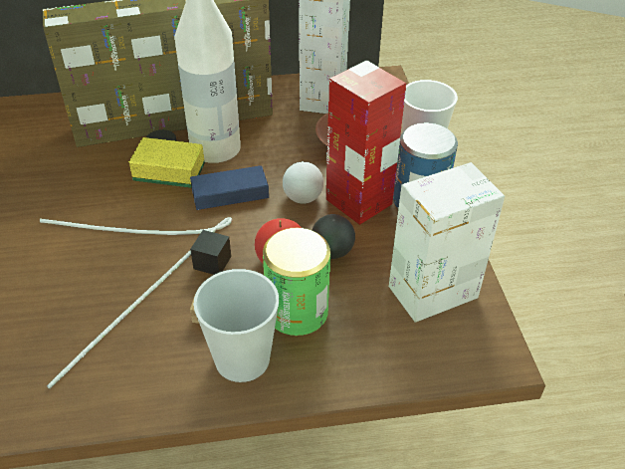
### Which has more distance from the camera: the box at x=363, y=139 or the surface at x=146, y=161?
surface at x=146, y=161

### Estimate the camera's range to the ball at x=303, y=182. (Unit: mm) Just the number.
963

### Tell me the distance from the viewpoint to the surface at x=152, y=233. (Unit: mm) Just the number.
954

### Compute the depth of the block at x=229, y=187 in camera coordinates. (Unit: mm) Just the number.
988

### What's the range from the camera to the surface at x=188, y=335 (mm)? Just the number.
839

